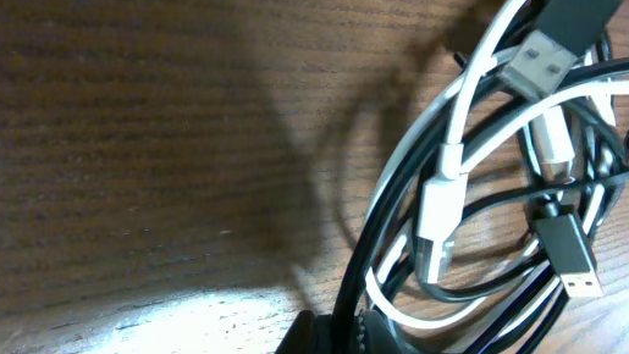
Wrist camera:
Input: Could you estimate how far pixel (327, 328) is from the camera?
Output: 8.9 cm
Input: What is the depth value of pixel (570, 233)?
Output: 13.5 cm
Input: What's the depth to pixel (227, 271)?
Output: 9.7 cm
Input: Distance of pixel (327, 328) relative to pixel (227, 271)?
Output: 2.8 cm
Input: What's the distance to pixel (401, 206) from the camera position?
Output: 11.1 cm
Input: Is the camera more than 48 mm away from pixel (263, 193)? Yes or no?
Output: Yes
